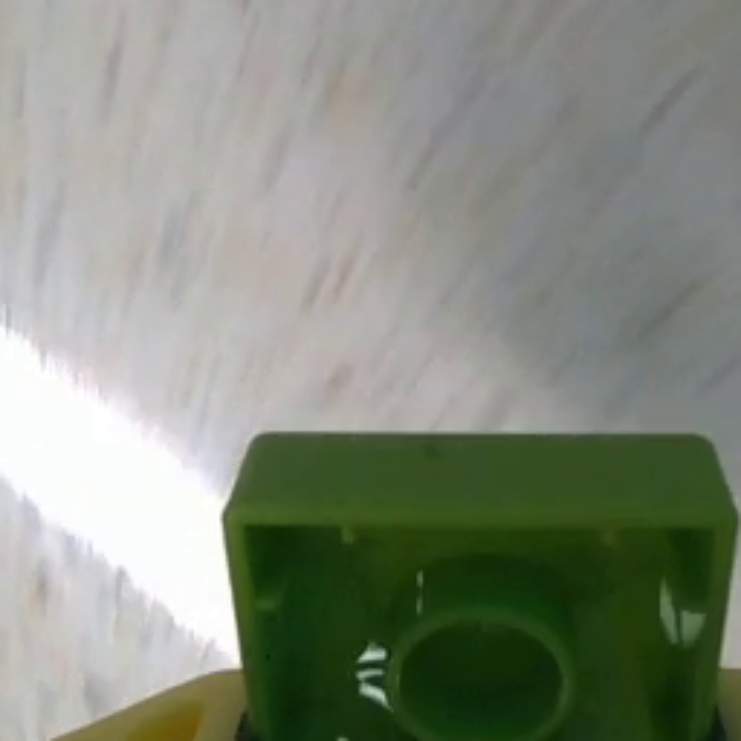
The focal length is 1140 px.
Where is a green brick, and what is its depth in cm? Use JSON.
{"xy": [479, 615], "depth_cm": 7.4}
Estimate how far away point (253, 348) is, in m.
0.158
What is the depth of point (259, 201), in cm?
15.3
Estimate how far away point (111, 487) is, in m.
0.162
